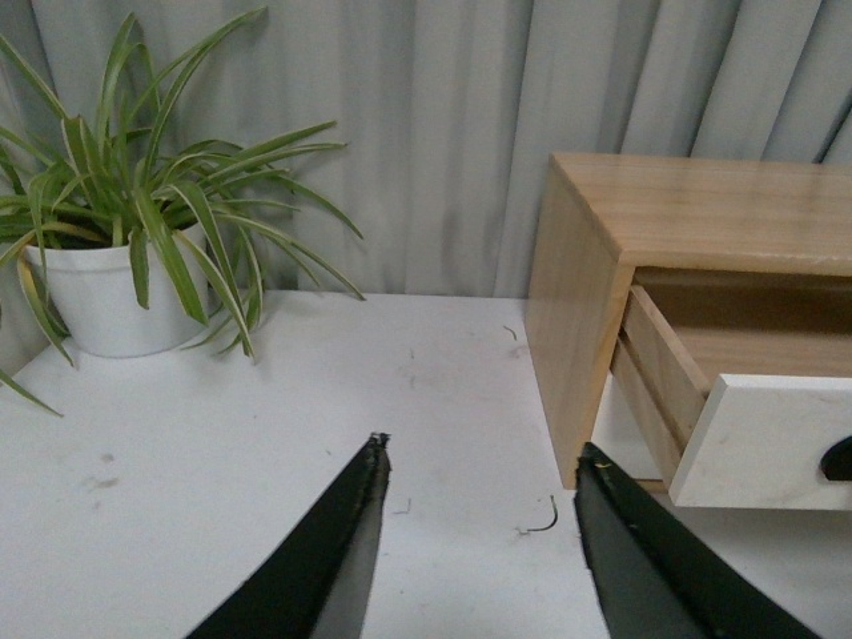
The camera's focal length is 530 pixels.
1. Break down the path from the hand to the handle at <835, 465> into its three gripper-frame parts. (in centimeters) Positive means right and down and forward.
(18.4, 11.0, 10.4)
